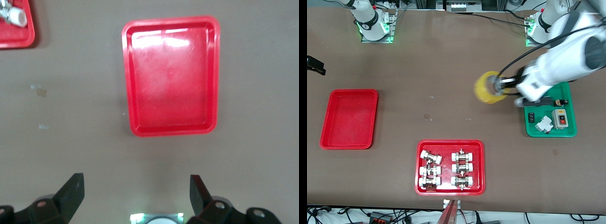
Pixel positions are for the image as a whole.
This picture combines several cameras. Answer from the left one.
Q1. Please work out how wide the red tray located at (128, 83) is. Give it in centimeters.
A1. About 26.4 centimeters across.

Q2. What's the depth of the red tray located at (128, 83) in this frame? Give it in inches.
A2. Around 20.4 inches.

